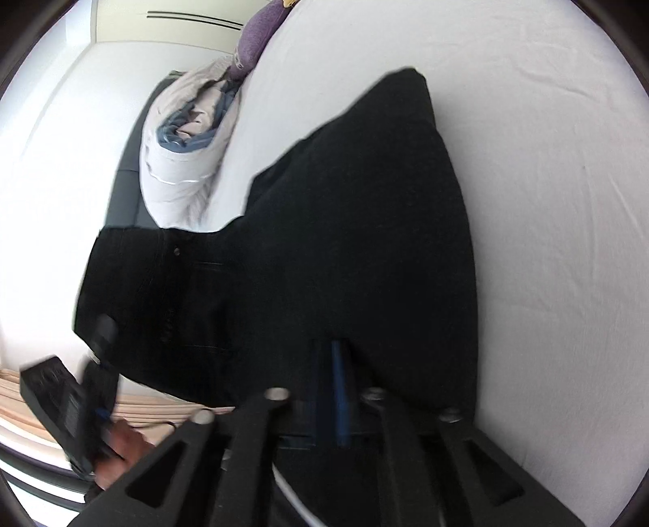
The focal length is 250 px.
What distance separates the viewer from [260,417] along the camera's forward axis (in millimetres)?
66

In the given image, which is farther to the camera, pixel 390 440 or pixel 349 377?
pixel 349 377

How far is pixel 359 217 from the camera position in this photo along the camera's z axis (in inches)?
4.92

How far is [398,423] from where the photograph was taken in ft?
0.208

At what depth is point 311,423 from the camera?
0.222 ft

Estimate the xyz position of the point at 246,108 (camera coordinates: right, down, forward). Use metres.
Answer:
(-0.214, -0.465, 0.541)

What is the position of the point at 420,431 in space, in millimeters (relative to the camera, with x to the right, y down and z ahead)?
(30, 48, 63)

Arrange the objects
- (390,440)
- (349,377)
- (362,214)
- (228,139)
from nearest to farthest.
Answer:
(390,440), (349,377), (362,214), (228,139)

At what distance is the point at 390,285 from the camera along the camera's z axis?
0.114 metres

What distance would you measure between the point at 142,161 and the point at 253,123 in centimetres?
55.1

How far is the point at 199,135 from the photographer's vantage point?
59.1 cm

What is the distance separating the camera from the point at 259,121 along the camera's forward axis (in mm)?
399

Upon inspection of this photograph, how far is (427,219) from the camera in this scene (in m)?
0.101

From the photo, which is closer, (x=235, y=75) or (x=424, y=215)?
(x=424, y=215)

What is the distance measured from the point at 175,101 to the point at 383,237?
968 mm

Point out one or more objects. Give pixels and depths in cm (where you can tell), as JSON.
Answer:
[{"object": "bed", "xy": [548, 203]}, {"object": "pants", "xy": [365, 227], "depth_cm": 12.3}]

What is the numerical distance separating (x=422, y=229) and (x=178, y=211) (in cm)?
92.6

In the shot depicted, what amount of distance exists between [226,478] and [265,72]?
703mm
